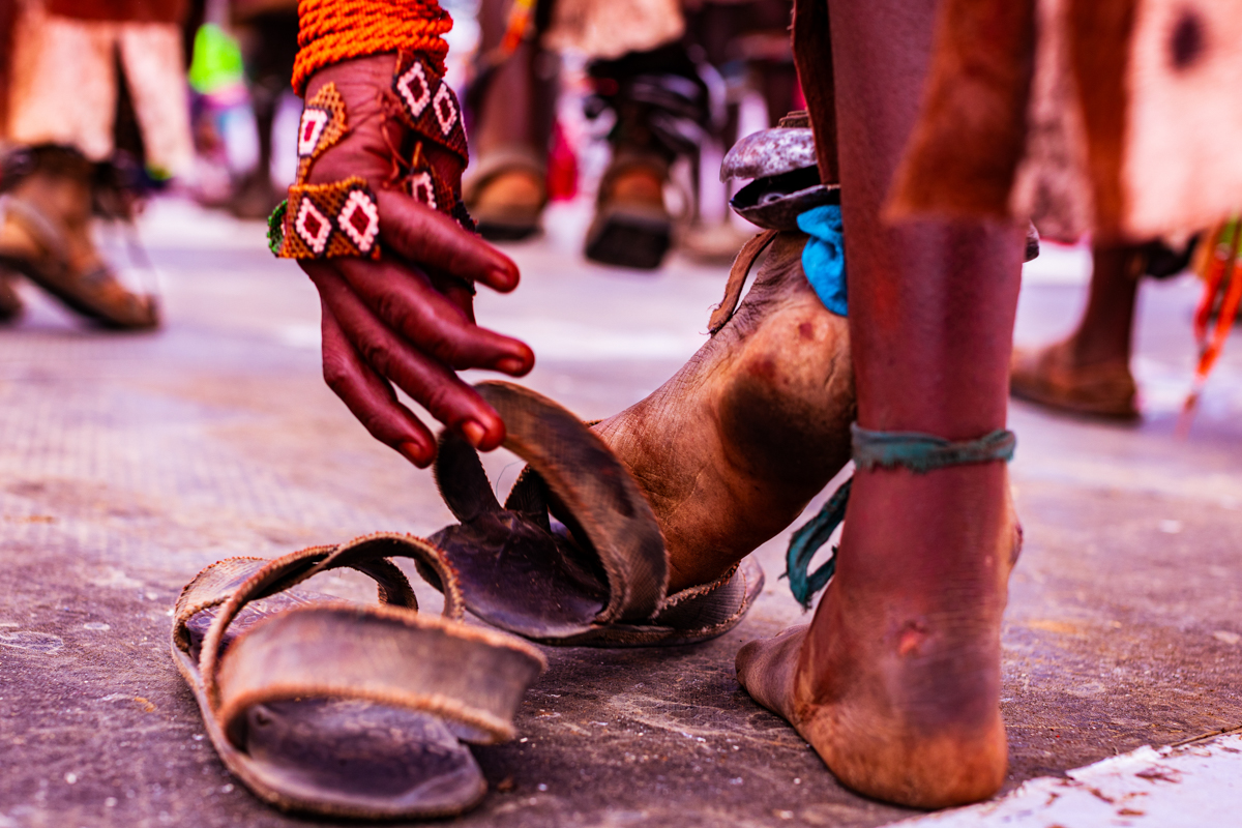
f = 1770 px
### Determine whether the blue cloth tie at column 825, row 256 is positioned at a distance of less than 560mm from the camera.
Nope

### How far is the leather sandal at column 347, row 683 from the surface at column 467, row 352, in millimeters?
168

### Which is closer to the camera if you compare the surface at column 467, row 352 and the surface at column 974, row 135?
surface at column 974, row 135

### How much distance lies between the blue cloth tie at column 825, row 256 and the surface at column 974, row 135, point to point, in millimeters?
195

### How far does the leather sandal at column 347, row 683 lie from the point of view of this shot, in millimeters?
787

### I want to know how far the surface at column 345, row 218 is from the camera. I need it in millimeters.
859

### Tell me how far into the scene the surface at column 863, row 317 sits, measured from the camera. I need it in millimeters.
854

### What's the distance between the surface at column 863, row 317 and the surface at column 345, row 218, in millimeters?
256

